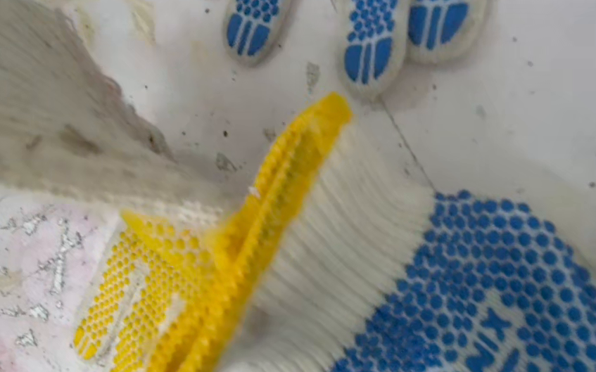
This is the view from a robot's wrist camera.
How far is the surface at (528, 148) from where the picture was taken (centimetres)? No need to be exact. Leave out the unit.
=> 14
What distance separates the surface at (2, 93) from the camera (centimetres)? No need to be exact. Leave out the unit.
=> 9
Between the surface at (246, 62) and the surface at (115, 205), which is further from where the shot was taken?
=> surface at (246, 62)
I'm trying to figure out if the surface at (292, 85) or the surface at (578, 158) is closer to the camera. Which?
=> surface at (578, 158)
